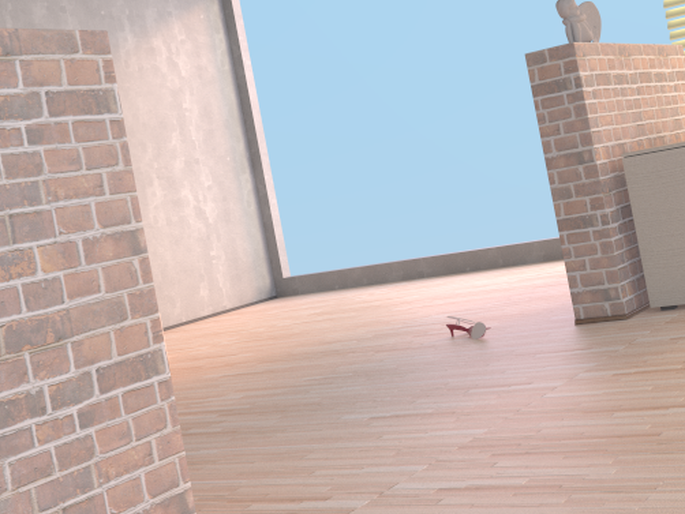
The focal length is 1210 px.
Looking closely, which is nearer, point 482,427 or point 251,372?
point 482,427

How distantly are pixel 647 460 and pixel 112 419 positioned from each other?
42.9 inches

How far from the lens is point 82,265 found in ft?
7.36

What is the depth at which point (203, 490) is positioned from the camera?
2988 mm

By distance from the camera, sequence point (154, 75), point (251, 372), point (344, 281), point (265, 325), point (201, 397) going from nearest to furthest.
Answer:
point (201, 397), point (251, 372), point (265, 325), point (154, 75), point (344, 281)

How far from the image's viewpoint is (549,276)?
683cm

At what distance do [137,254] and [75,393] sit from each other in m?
0.32

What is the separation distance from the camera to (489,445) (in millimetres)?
2923

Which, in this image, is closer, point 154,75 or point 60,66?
point 60,66

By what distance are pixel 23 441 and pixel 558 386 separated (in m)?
1.84

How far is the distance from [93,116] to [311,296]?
6.21 m

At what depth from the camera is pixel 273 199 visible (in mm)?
8952

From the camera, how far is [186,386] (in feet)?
16.3

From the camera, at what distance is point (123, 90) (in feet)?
25.7

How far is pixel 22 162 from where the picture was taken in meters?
2.15

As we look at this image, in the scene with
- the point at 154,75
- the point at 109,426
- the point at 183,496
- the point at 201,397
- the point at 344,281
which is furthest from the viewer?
the point at 344,281

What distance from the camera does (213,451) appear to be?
3455 millimetres

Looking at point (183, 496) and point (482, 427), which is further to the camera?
point (482, 427)

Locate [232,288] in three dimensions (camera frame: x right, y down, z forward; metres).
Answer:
(-0.78, 0.22, 8.55)

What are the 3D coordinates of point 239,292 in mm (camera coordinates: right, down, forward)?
(-734, 251, 8606)

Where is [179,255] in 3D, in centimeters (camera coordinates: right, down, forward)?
(-110, -1, 811)

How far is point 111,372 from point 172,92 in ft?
20.3

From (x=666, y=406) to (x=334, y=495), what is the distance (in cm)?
87
